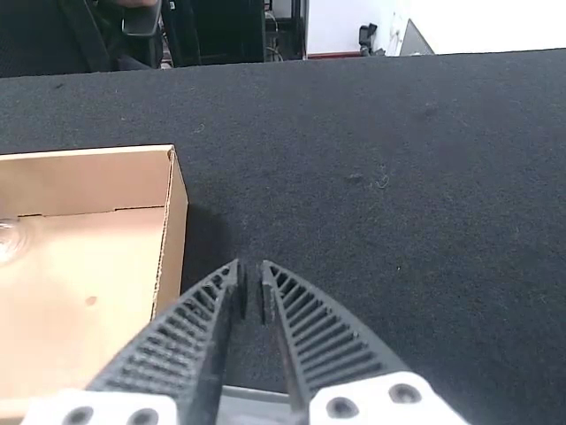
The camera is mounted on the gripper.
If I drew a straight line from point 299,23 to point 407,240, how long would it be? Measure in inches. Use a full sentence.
The 3D distance between point 299,23 and point 407,240 comes to 35.5 in.

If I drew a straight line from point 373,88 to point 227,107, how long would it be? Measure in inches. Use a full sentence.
The 3D distance between point 373,88 and point 227,107 comes to 4.8 in.

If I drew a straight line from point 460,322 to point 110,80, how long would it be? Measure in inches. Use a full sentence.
The 3D distance between point 460,322 and point 110,80 comes to 12.9 in.

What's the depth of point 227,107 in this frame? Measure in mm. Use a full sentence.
The camera sees point 227,107 at a depth of 324 mm.

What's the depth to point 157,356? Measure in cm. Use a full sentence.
In camera coordinates, point 157,356 has a depth of 9.5 cm.

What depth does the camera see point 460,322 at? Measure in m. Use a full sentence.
The camera sees point 460,322 at a depth of 0.208 m.

